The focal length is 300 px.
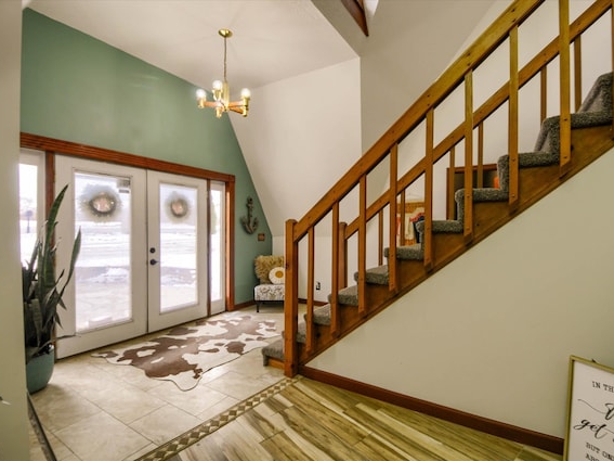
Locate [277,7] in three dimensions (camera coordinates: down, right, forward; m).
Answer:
(-1.88, -0.24, 2.52)

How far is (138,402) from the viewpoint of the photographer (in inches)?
84.0

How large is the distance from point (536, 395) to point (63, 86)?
4.32 metres

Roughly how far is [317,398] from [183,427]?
858 millimetres

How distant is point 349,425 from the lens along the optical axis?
5.84 ft

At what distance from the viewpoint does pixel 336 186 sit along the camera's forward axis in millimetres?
2153

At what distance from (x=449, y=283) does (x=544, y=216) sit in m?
0.60

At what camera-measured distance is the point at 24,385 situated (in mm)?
1354

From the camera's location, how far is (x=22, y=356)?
4.42ft

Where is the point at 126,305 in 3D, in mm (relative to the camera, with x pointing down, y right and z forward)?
(836, -2011, 3386)

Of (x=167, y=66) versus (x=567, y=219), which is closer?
(x=567, y=219)

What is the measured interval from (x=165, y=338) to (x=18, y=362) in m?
2.21

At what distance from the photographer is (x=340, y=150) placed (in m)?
3.89

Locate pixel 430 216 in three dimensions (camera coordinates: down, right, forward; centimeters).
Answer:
(-9, 76, 179)

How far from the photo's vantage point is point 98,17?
275cm

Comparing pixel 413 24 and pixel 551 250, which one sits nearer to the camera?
pixel 551 250

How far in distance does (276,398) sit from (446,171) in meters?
3.10

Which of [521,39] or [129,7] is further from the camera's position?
[521,39]

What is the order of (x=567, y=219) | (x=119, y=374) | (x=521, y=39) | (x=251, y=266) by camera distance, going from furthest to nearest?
(x=251, y=266), (x=521, y=39), (x=119, y=374), (x=567, y=219)

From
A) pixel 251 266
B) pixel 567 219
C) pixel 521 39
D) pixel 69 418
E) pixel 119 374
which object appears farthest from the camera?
pixel 251 266

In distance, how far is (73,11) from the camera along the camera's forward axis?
2.67 m

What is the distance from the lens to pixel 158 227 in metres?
3.66

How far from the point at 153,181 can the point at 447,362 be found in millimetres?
3509
